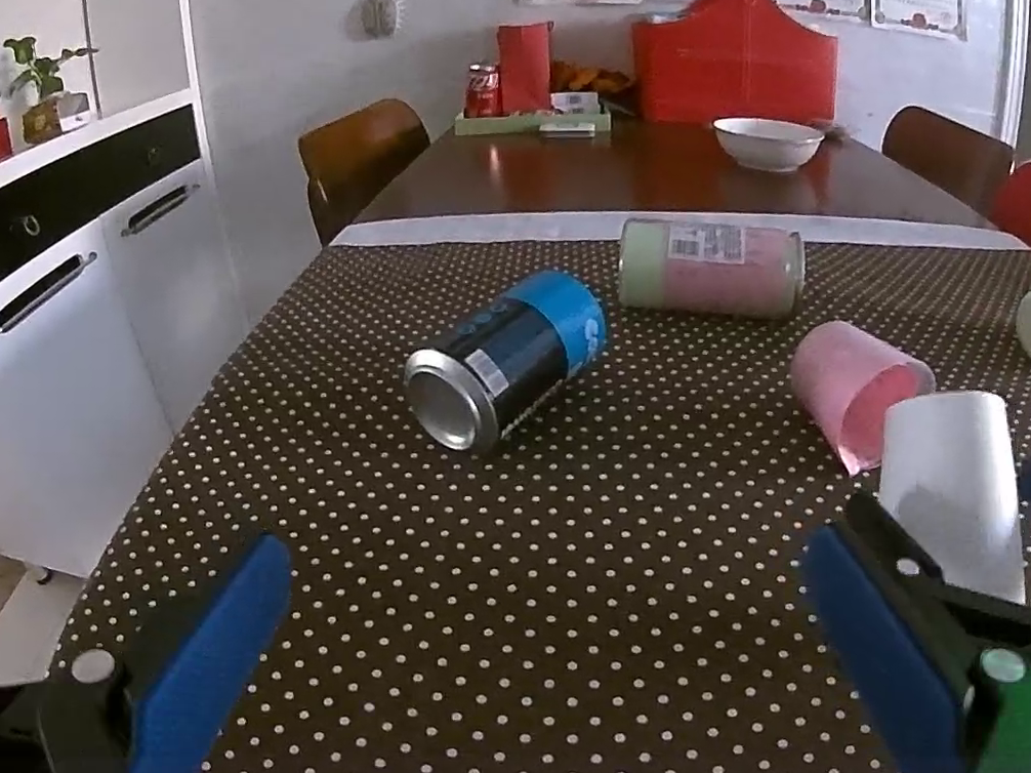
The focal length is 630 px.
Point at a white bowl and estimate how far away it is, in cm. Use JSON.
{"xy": [764, 146], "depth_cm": 84.2}
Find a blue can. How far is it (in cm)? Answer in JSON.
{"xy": [485, 376], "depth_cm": 31.5}
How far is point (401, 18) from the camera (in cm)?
129.8
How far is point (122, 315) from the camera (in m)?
1.137
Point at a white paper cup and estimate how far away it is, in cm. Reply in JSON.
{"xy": [946, 511], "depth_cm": 18.3}
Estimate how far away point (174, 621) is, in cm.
7.5
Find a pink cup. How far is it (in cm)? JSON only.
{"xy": [849, 376], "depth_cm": 30.5}
